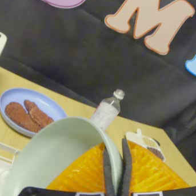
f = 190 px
lens-to-orange basket near (143, 175) distance	9.5 cm
depth to the surface at (63, 4)	67.1 cm
the surface at (177, 66) z-depth	88.2 cm
camera depth of the surface at (132, 80)	88.4 cm
3D dist the orange basket near (143, 175) to the surface at (177, 66)	90.3 cm
the surface at (135, 108) vs the surface at (20, 59) nearer	the surface at (20, 59)
depth of the surface at (189, 95)	95.2 cm
